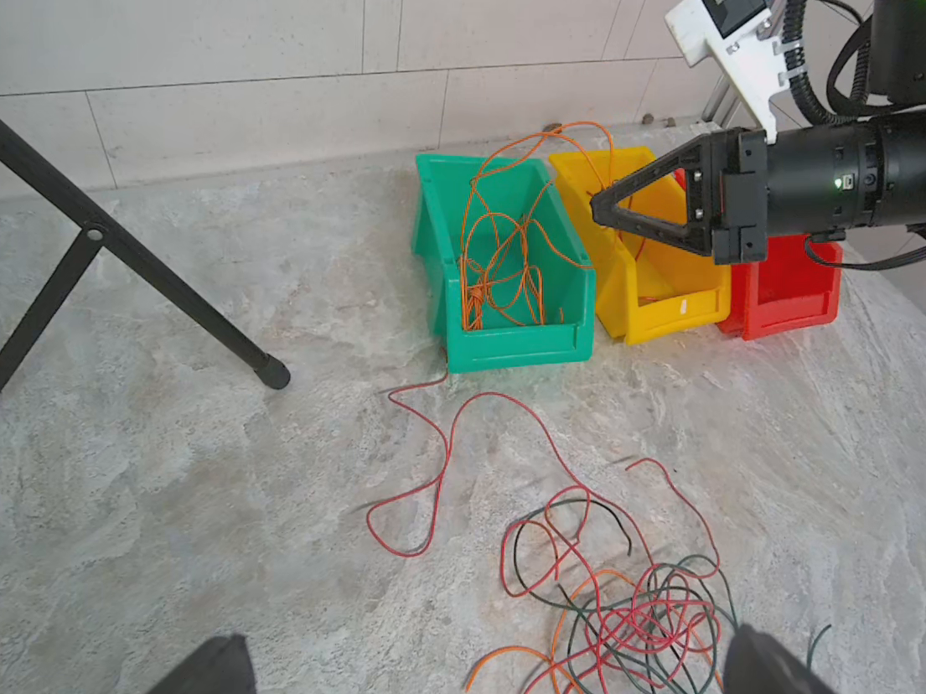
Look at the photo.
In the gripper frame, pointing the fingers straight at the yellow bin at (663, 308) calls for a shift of 146 millimetres to the right and 111 millimetres down.
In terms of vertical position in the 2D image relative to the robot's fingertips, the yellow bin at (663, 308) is further up.
